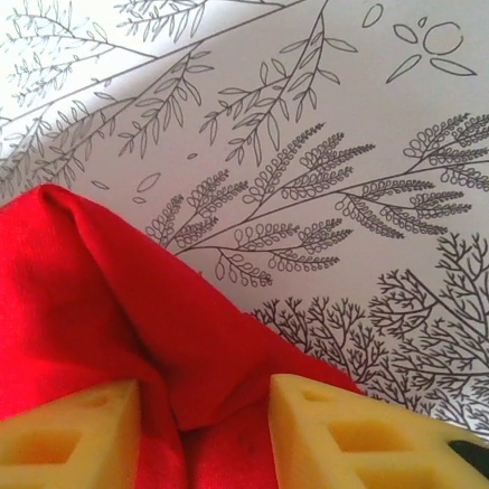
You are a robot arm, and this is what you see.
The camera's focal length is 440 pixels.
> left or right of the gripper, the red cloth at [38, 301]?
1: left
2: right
1
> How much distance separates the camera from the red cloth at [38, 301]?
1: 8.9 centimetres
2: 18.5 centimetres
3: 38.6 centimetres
1
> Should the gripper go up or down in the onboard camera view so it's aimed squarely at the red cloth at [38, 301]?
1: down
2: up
2
